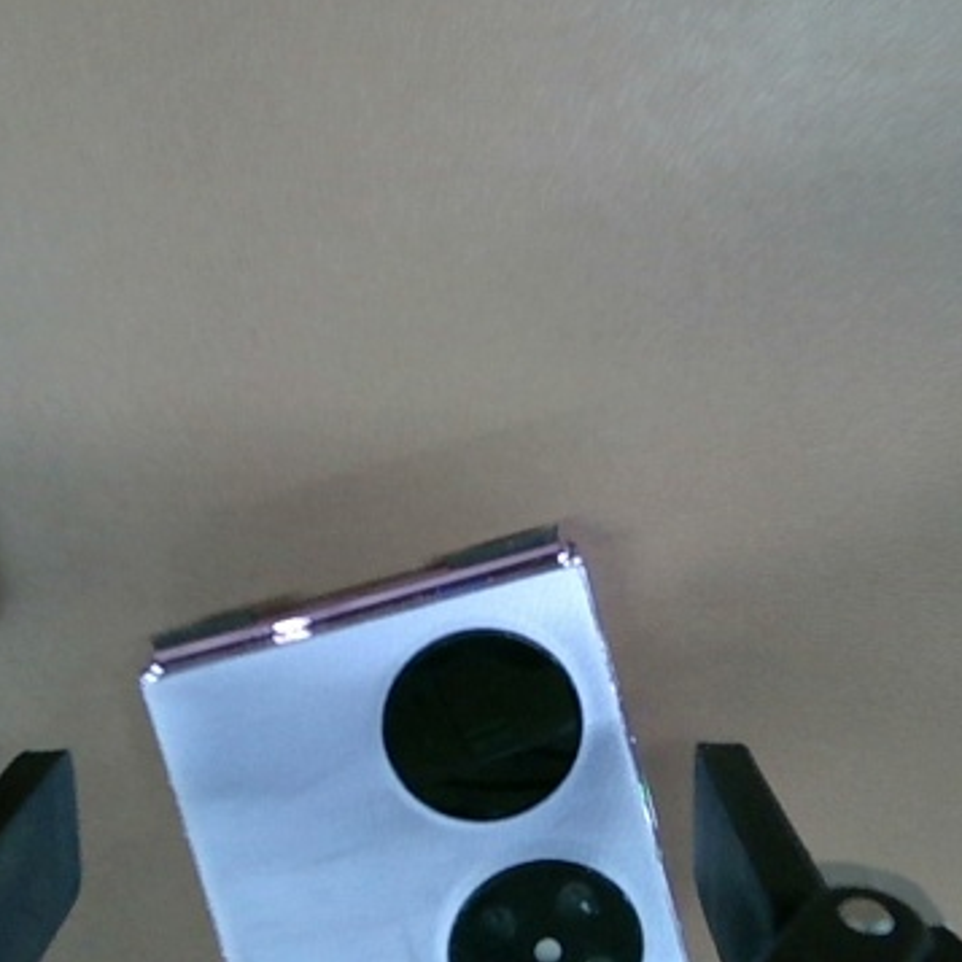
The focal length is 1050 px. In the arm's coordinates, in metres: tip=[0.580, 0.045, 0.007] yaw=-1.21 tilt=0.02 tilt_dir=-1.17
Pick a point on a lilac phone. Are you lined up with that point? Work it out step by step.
Lilac phone: pixel (424, 793)
Spot straight below the gripper: (390, 764)
Gap right in the image ≈ 0.005 m
Gap up in the image ≈ -0.005 m
Image right, in the arm's axes = (cos(yaw), sin(yaw)) = (cos(-1.21), sin(-1.21)) = (0.353, -0.936)
Image up, in the arm's axes = (-sin(yaw), cos(yaw)) = (0.936, 0.353)
Move = gap right × image right + gap up × image up = 0.005 × (0.353, -0.936) + (-0.005) × (0.936, 0.353) = (-0.003, -0.006) m
New position = tip + move = (0.580, 0.045) + (-0.003, -0.006) = (0.577, 0.039) m
Distance to move = √((-0.003)² + (-0.006)²) = 0.007 m
Lined up (within 0.02 m)? 0.007 < 0.02, so yes
